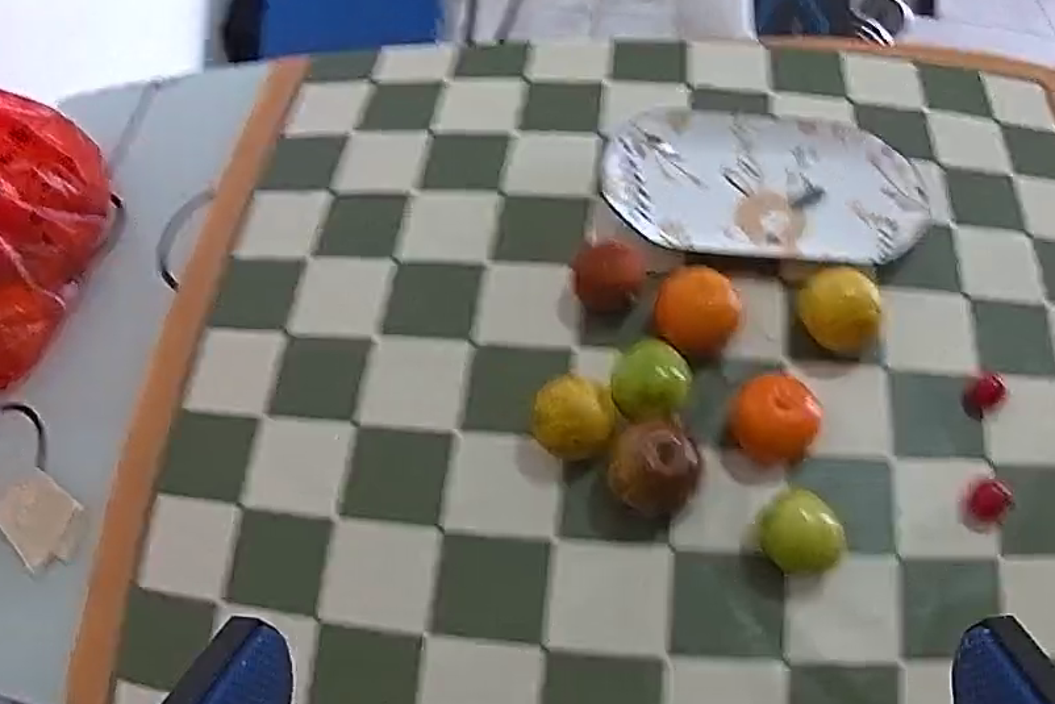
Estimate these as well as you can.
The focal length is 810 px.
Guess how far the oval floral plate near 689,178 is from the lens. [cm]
Approximately 67.0 cm.
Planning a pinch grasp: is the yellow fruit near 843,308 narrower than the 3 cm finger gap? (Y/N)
N.
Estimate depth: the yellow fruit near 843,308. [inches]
Approximately 22.4 in.
